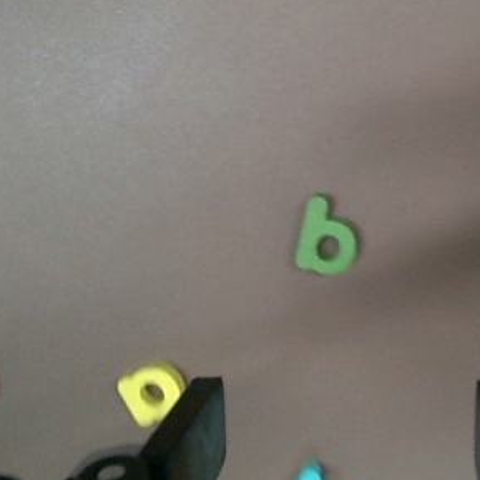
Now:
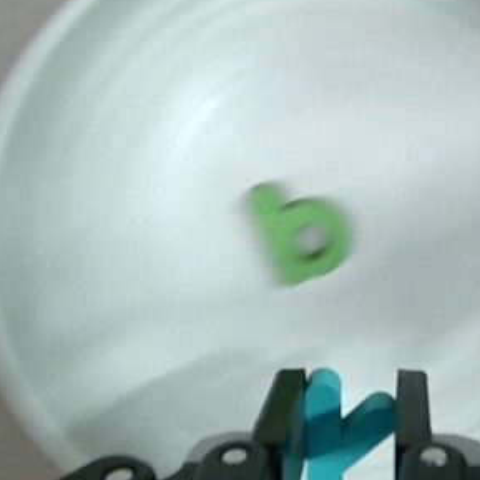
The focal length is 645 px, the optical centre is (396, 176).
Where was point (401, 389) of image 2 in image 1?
on the gripper
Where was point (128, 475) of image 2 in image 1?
on the gripper
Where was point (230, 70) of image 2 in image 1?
out of view
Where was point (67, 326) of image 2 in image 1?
out of view
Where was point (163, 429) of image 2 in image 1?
out of view
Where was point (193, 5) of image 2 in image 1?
out of view
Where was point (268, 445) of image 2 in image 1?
on the gripper
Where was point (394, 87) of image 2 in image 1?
out of view
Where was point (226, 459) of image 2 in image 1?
on the gripper
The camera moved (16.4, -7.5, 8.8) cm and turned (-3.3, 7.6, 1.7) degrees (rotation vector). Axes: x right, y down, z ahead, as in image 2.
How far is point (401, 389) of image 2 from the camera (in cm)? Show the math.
Same point in image 1: it moves with the camera, so can't triangulate
Depth ≈ 14.6 cm
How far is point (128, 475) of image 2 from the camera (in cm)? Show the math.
Same point in image 1: it moves with the camera, so can't triangulate
Depth ≈ 11.1 cm
